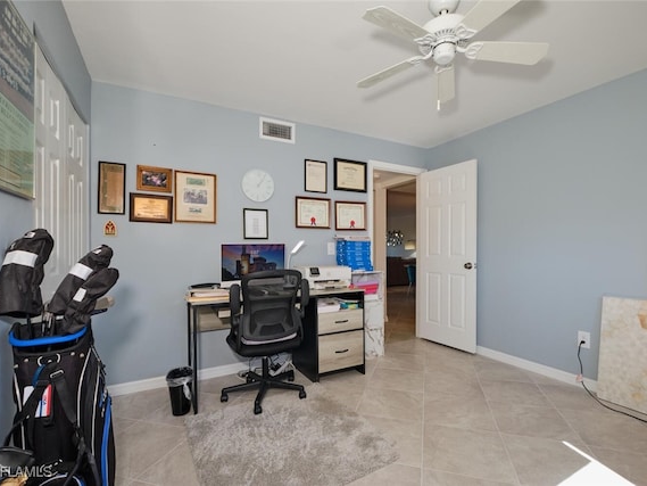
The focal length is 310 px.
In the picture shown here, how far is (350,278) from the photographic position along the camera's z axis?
3.08 m

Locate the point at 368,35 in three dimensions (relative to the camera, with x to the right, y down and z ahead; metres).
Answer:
(0.29, -1.28, 1.90)

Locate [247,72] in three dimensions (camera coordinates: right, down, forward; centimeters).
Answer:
(-56, -128, 234)

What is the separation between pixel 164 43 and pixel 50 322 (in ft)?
5.91

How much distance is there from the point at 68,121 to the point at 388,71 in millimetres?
1935

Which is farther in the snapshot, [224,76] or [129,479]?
[224,76]

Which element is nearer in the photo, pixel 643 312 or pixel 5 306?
pixel 5 306

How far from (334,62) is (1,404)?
2430 mm

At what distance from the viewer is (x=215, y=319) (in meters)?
2.80

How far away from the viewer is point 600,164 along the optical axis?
238cm

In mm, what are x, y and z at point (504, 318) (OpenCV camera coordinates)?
(1860, 772, 3075)

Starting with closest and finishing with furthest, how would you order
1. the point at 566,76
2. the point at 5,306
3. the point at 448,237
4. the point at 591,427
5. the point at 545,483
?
1. the point at 5,306
2. the point at 545,483
3. the point at 591,427
4. the point at 566,76
5. the point at 448,237

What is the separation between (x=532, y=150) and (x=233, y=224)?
9.54 feet

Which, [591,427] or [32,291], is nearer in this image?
[32,291]

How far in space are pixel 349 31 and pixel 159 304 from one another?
2.46m

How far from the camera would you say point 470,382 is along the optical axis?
259 cm

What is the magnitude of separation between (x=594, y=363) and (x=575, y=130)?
76.3 inches

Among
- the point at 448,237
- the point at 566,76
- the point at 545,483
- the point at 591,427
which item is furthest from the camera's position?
the point at 448,237

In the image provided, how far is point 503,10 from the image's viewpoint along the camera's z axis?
4.14 ft

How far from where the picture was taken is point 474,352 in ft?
10.6

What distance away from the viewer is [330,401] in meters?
2.32

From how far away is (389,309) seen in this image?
582 cm

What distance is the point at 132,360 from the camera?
8.34 feet
